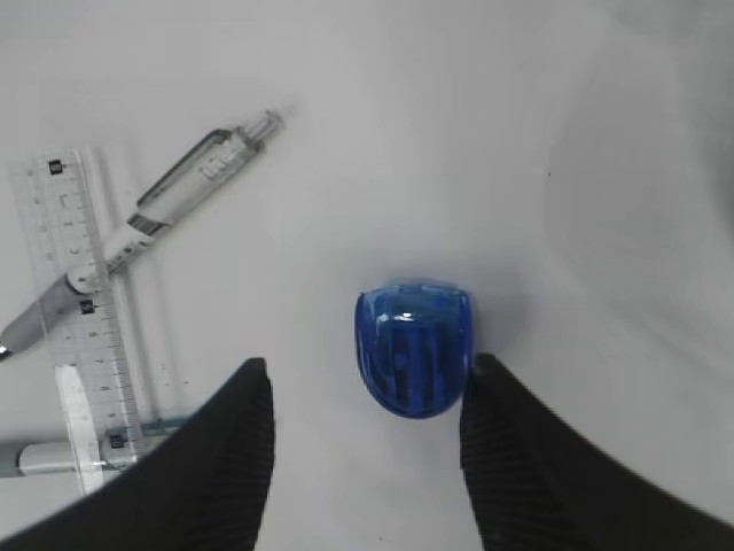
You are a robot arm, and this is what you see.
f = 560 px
Could you estimate how far the blue pencil sharpener is from the camera? Report lengths in mm.
174 mm
Tell me if the blue pencil sharpener would slide into a 49 mm opening without touching the sides. Write 1 for yes and 0 for no.
1
